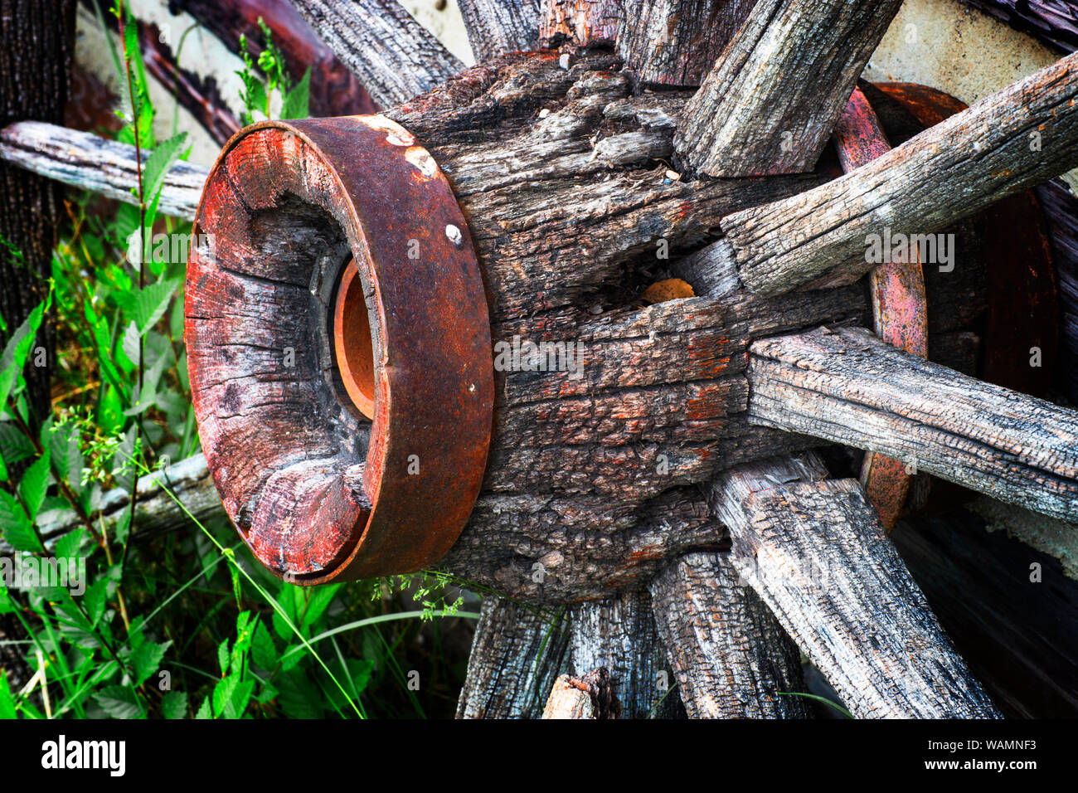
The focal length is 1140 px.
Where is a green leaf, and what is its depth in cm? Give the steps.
Position in the image: (36, 484)
Edges: (31, 519), (46, 449)
Size in the image = sqrt((46 - 31)^2 + (519 - 449)^2) = 72 px
Physical size ≈ 3.8 cm
Distance = focal length * physical size / size in the image = 1140 * 3.8 / 72 = 60.2 cm
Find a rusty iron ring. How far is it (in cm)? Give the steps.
Position in the image: (373, 352)
Edges: (318, 119), (360, 575)
Size in the image = sqrt((360 - 318)^2 + (575 - 119)^2) = 458 px
Physical size ≈ 18.1 cm
Distance = focal length * physical size / size in the image = 1140 * 18.1 / 458 = 45.1 cm
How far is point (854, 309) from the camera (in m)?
0.456
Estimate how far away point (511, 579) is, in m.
0.488
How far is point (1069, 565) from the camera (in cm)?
50.3
